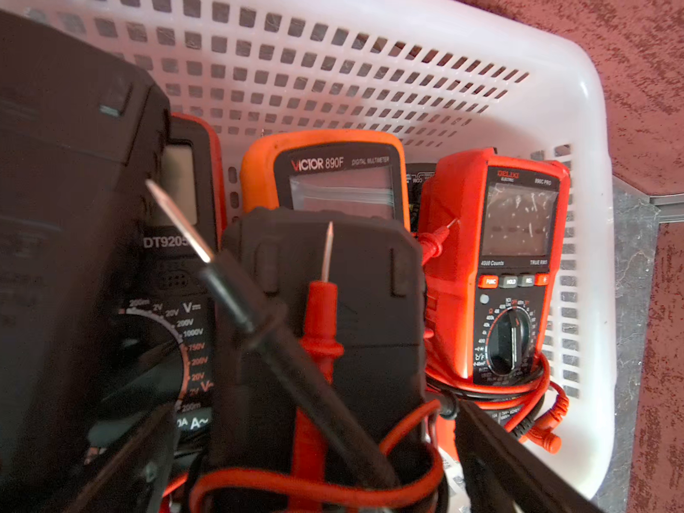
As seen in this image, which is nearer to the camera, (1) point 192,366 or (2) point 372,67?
(1) point 192,366

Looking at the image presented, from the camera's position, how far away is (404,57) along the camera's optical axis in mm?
152

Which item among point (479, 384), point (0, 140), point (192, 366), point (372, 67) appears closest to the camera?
point (0, 140)

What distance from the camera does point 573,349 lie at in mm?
215

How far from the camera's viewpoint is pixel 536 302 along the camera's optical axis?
0.635ft

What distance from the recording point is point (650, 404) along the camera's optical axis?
49.6 centimetres

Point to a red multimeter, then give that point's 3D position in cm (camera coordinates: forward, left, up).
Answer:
(514, 274), at (18.0, -10.0, -1.0)

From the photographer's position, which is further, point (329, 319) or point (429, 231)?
point (429, 231)

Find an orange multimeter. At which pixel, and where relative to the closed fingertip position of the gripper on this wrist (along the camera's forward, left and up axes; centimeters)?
[323, 164], offset (2.3, -0.1, 8.5)

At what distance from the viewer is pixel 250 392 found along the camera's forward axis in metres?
0.072

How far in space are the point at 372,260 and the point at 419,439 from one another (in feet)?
0.164

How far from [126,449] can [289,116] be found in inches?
6.43

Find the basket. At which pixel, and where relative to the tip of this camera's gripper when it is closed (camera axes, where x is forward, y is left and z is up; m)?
(550, 89), offset (0.101, -0.140, 0.149)

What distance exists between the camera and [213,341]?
4.59 inches

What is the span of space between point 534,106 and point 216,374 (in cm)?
24.3

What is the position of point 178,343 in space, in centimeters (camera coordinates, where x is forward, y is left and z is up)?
(11.0, 6.6, -3.3)

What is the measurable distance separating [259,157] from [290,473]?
9.3cm

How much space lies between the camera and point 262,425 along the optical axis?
0.071 meters

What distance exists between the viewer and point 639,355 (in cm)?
45.7

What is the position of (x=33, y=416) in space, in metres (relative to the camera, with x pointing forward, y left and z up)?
(0.057, 0.068, -0.033)

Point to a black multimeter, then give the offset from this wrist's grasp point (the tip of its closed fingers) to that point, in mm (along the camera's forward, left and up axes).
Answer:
(363,274), offset (-9, -15, 45)
